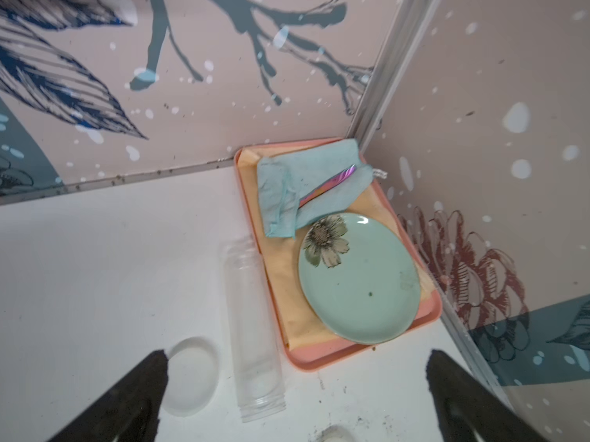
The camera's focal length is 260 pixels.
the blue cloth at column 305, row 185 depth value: 49.4 cm.
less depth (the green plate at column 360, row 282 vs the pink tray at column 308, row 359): The pink tray.
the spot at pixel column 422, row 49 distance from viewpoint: 43.0 cm.
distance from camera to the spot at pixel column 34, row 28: 28.9 cm.
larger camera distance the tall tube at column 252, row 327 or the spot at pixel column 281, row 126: The spot at pixel column 281, row 126.
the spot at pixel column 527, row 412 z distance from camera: 41.3 cm.
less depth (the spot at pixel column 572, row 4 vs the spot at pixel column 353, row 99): The spot at pixel column 572, row 4.
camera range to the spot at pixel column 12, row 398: 28.8 cm.
